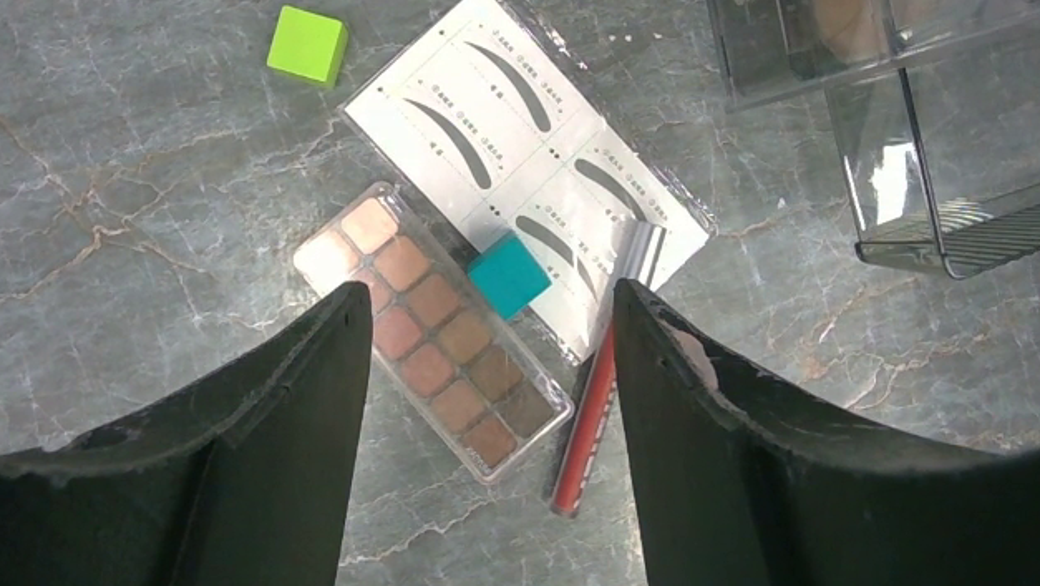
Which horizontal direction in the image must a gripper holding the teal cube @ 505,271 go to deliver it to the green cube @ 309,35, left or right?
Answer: Left.
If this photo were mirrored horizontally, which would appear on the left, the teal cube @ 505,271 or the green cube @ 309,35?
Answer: The teal cube.
